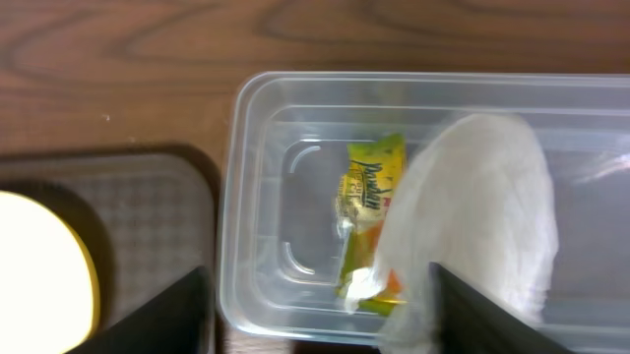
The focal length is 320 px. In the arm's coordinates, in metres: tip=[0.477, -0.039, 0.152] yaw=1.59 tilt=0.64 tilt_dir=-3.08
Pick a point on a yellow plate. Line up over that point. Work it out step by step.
Yellow plate: pixel (49, 283)
Spot straight below the gripper: (318, 262)
Error right in the image ~ -0.213 m
Error up in the image ~ -0.020 m
Image right, in the arm's axes = (cos(yaw), sin(yaw)) = (cos(1.59), sin(1.59)) = (-0.019, 1.000)
Image up, in the arm's axes = (-sin(yaw), cos(yaw)) = (-1.000, -0.019)
Move = error right * image right + error up * image up = -0.213 * (-0.019, 1.000) + (-0.020) * (-1.000, -0.019) = (0.024, -0.213) m
New position = tip + move = (0.477, -0.039) + (0.024, -0.213) = (0.501, -0.252) m
Length of the move = sqrt(0.024**2 + (-0.213)**2) = 0.214 m
Lined up before moving (within 0.02 m)? 0.214 >= 0.02, so no
